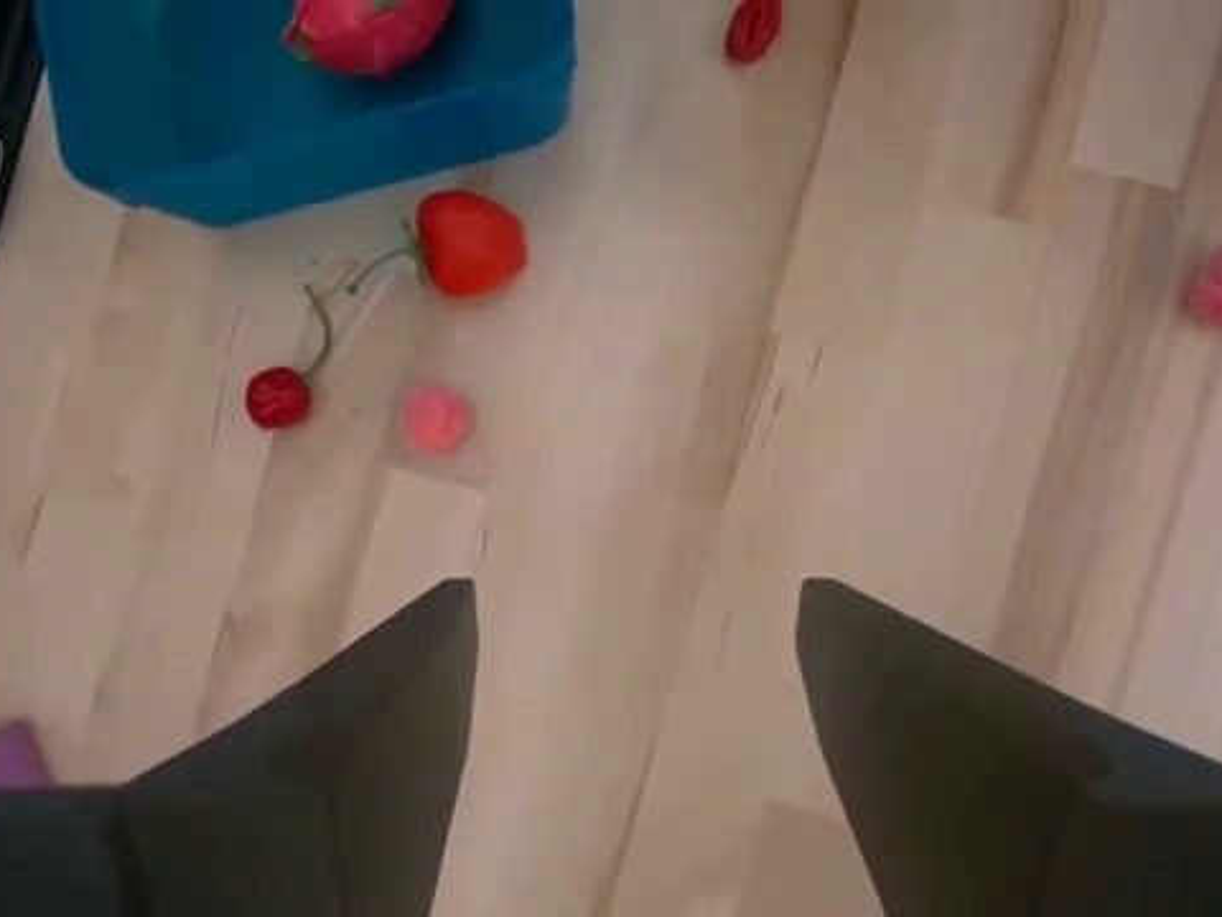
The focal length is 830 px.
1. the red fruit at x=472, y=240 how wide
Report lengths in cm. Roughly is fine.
Somewhere near 4 centimetres.
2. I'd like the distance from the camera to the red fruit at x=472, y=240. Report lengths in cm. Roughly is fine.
That's 31 centimetres.
